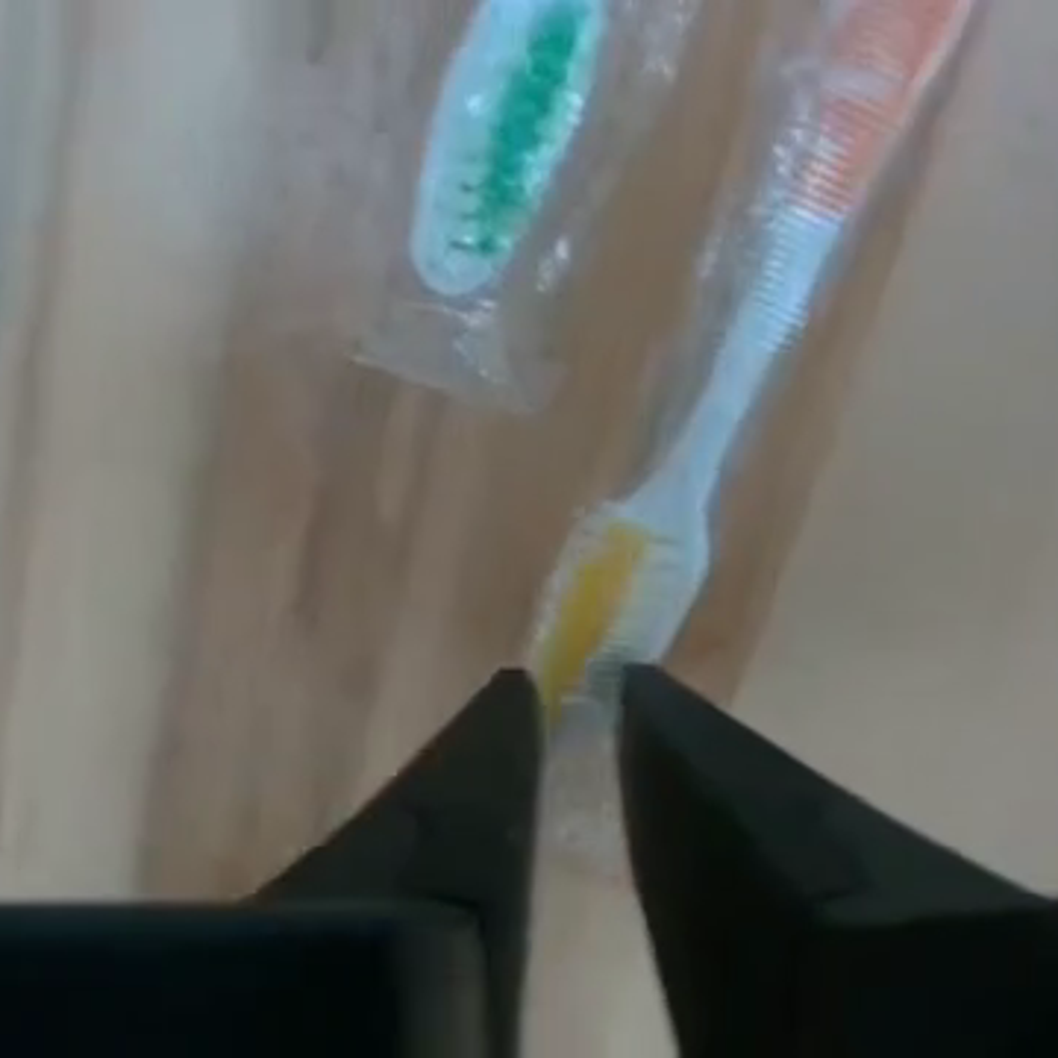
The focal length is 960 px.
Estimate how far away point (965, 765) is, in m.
0.121
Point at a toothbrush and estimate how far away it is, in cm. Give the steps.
Position in the image: (521, 77)
Opposite edges: (432, 119), (563, 161)
Size in pixels = √((563 - 432)² + (161 - 119)²) = 138 px
Physical size ≈ 1.5 cm
Depth = focal length × physical size / size in pixels = 960 × 1.5 / 138 = 10.4 cm
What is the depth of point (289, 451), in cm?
11.7
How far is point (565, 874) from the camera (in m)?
0.130
